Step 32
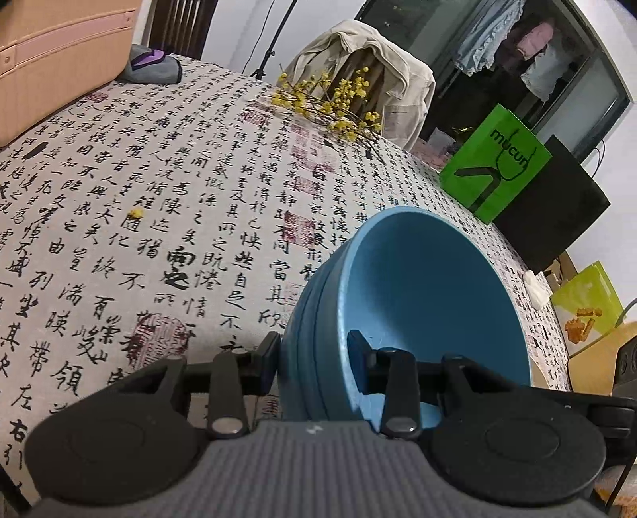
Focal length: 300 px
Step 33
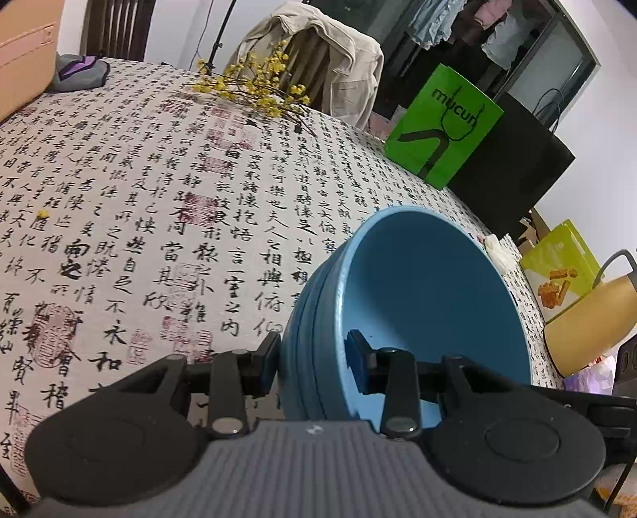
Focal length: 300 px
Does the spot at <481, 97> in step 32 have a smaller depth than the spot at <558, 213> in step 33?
no

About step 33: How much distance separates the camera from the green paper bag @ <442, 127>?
0.597 m

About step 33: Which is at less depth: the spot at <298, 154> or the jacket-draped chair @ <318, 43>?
the spot at <298, 154>

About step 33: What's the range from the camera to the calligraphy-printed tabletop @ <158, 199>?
0.295 m

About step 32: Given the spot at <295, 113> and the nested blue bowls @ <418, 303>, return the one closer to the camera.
the nested blue bowls @ <418, 303>

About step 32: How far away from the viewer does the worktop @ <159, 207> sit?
0.272 m

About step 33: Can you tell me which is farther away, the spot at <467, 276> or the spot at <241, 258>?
the spot at <241, 258>

